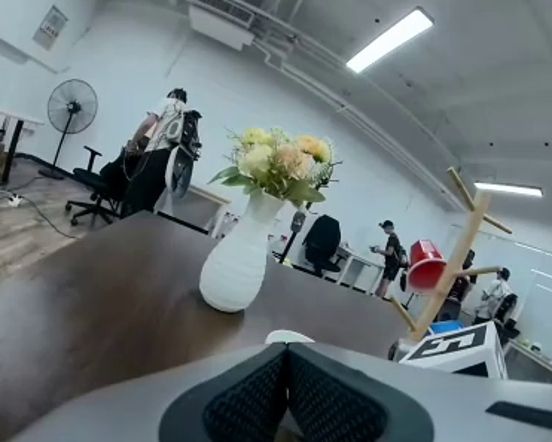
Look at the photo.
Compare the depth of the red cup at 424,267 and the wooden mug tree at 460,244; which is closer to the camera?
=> wooden mug tree
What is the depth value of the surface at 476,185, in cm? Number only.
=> 296.6
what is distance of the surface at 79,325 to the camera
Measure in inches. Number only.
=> 6.9
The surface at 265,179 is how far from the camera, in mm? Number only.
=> 322
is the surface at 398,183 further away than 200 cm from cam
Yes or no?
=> yes
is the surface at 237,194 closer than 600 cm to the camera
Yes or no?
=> yes
